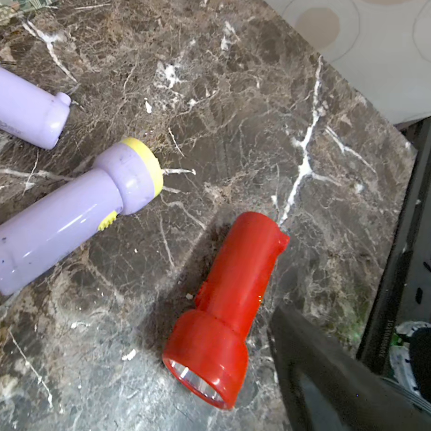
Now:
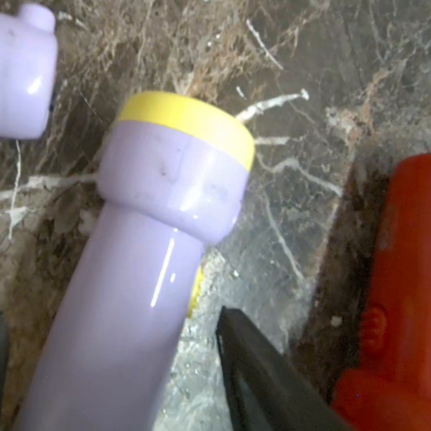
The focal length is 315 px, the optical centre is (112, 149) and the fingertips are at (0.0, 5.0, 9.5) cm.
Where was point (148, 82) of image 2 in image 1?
[110, 143]
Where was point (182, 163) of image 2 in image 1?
[130, 160]
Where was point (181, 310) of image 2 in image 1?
[98, 223]
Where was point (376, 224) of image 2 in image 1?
[221, 249]
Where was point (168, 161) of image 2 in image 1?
[124, 156]
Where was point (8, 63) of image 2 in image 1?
[47, 112]
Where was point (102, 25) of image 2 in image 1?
[92, 111]
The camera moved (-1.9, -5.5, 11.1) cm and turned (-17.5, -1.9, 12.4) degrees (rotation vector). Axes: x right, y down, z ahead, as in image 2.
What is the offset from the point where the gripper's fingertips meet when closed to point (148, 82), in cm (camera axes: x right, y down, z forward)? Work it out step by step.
Match in image 1: (110, 143)
Lens distortion: small
Without the rotation = (110, 143) rotated by (17.5, 1.9, -12.4) degrees = (108, 43)
Parallax in x = 108 - 148 = -40 px
Pixels from centre = 108 - 112 = -4 px
Depth = (focal length * move right - pixels from centre * move ahead) / parallax = (315 * (-1.9) - (-4) * 11.1) / (-40) = (-598.5 - (-44.4)) / (-40) = -554.1 / (-40) = 13.9 cm
Right of the camera ≈ 1.6 cm
Down from the camera ≈ -2.7 cm
Offset = (right, down, depth) - fingertips = (1.6, -2.7, 13.9) - (0.0, 5.0, 9.5) = (1.6, -7.7, 4.4) cm
Between the fingers? no
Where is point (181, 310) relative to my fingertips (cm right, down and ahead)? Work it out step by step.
Match in image 1: (98, 223)
Lens distortion: small
Without the rotation = (98, 223) rotated by (17.5, 1.9, -12.4) degrees = (114, 126)
Parallax in y = 126 - 310 = -184 px
Pixels from centre = 126 - 149 = -23 px
Depth = (focal length * move down - pixels from centre * move ahead) / parallax = (315 * (-5.5) - (-23) * 11.1) / (-184) = (-1732.5 - (-255.3)) / (-184) = -1477.2 / (-184) = 8.0 cm
Right of the camera ≈ 1.7 cm
Down from the camera ≈ 3.8 cm
Offset = (right, down, depth) - fingertips = (1.7, 3.8, 8.0) - (0.0, 5.0, 9.5) = (1.7, -1.2, -1.5) cm
Between the fingers? maybe
